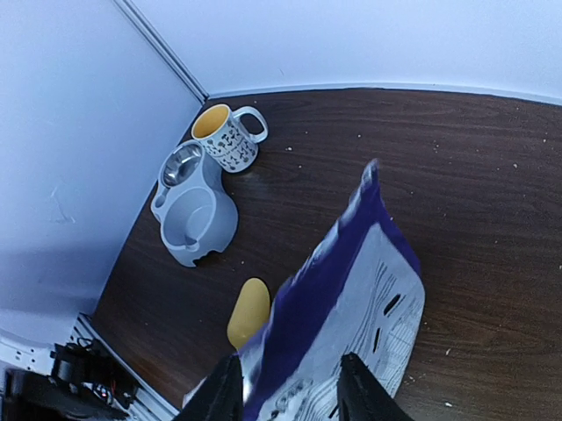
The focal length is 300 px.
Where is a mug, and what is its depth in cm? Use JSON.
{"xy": [219, 131], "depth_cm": 50.7}
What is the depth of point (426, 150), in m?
0.452
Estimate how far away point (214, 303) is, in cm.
47.7
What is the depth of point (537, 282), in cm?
28.5
